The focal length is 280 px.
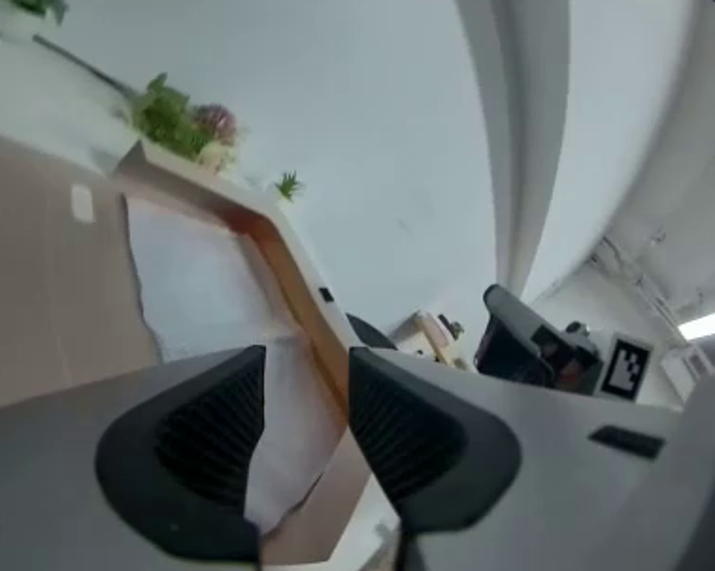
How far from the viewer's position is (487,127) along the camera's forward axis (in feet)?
2.375

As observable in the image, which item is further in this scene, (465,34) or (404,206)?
(404,206)

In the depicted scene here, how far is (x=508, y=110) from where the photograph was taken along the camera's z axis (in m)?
0.709

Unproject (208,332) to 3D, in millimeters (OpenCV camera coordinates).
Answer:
(-121, 44, 222)

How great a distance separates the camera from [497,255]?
1.713 meters

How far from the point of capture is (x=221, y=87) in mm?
341

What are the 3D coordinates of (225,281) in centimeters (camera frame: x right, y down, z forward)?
(-13.4, 0.0, 27.4)

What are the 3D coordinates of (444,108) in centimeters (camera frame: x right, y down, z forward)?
(22.5, -41.1, 59.5)

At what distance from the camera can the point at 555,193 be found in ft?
3.189

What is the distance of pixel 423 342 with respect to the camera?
263.9 centimetres

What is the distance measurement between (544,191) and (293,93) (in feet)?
3.350

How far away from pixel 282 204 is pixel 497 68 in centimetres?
63.8

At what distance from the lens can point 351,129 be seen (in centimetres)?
52.7

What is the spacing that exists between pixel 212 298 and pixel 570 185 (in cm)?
133.1

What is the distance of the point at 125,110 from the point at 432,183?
785 mm

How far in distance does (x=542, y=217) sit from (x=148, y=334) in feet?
4.656

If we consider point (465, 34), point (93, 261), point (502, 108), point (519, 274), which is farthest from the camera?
point (519, 274)

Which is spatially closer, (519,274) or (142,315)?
(142,315)

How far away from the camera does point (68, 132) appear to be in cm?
15.0

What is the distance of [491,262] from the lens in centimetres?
177.7

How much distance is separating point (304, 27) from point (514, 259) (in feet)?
6.789

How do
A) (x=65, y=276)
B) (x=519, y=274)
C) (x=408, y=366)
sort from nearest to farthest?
(x=408, y=366) < (x=65, y=276) < (x=519, y=274)

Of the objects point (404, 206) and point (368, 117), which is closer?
point (368, 117)
